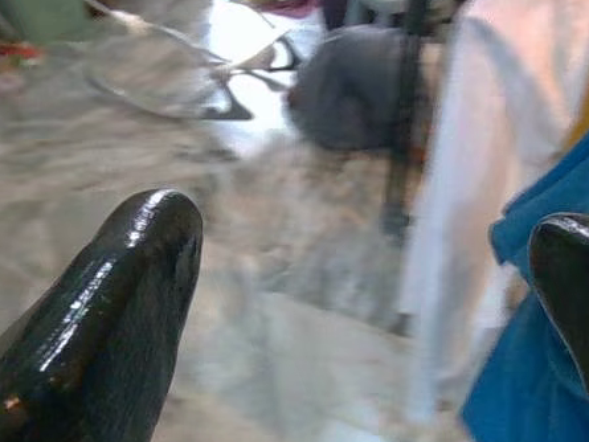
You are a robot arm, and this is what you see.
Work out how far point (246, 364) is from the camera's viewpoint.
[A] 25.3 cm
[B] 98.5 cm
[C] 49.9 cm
[B]
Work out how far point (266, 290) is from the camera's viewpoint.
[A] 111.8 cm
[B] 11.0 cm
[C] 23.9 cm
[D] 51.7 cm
[A]
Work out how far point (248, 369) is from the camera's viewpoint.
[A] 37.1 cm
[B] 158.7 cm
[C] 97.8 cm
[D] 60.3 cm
[C]
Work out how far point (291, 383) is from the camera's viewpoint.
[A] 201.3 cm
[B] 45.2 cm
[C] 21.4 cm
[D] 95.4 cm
[D]
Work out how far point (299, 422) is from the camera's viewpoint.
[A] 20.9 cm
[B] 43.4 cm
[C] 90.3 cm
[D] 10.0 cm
[C]
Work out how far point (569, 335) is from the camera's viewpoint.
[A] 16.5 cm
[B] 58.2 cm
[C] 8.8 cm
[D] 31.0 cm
[C]
